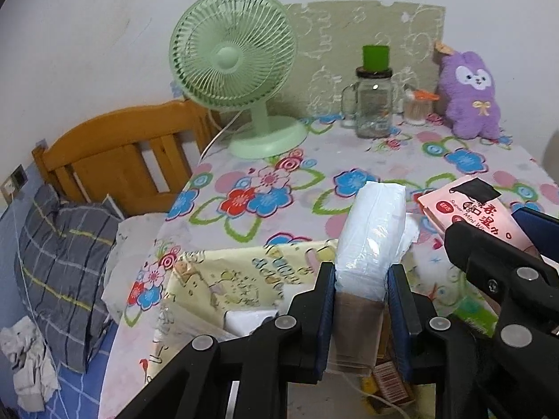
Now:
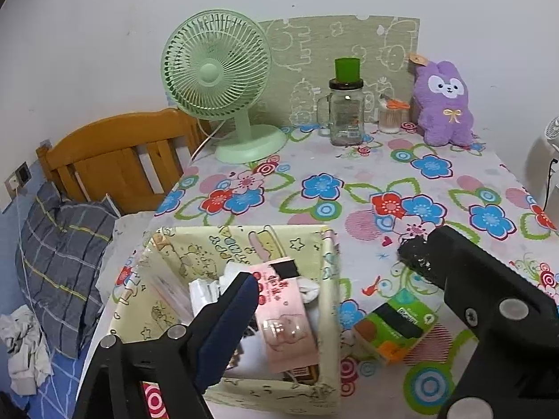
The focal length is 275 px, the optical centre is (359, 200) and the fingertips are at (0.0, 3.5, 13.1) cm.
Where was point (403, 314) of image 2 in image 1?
[471, 325]
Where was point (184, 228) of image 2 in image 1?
[215, 252]
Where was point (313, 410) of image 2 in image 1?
out of view
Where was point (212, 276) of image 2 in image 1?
[252, 304]
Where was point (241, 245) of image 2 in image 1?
[294, 266]
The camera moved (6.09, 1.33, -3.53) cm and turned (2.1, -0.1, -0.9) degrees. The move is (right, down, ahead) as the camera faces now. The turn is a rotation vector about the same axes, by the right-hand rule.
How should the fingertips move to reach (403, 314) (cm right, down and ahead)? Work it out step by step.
In image 1: (471, 325)
Lens distortion: too large to triangulate
Depth ~ 25.7 cm
Right of the camera ~ 4.4 cm
Down from the camera ~ 11.5 cm
Offset = (right, down, depth) - fingertips = (4.4, 11.5, 25.7) - (0.0, 3.5, 13.1) = (4.4, 8.0, 12.6) cm
Between the fingers? no
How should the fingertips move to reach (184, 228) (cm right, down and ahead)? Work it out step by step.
In image 1: (215, 252)
Lens distortion: too large to triangulate
Depth ~ 24.3 cm
Right of the camera ~ -18.2 cm
Down from the camera ~ 3.0 cm
Offset = (right, down, depth) - fingertips = (-18.2, 3.0, 24.3) - (0.0, 3.5, 13.1) = (-18.2, -0.5, 11.2) cm
Between the fingers? no
